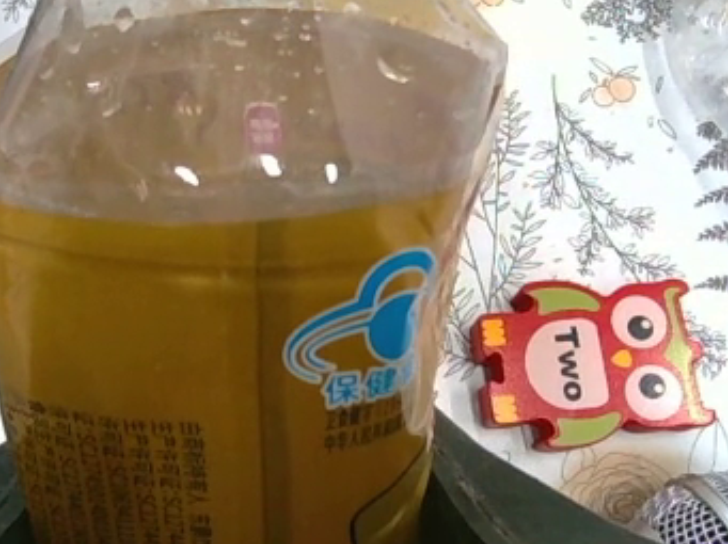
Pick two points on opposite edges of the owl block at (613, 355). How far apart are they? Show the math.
Real size ≈ 6.7 cm
Opposite edges: (487, 377), (695, 341)
Apparent size = √((695 − 487)² + (377 − 341)²) = 211 px
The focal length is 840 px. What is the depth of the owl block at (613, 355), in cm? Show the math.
Distance from the camera = focal length × real size ÷ apparent size = 840 × 6.7 ÷ 211 = 26.7 cm
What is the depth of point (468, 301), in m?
0.29
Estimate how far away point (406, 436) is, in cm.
8.4
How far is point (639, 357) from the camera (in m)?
0.27
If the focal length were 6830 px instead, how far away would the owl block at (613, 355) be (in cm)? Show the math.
Distance from the camera = focal length × real size ÷ apparent size = 6830 × 6.7 ÷ 211 = 216.9 cm
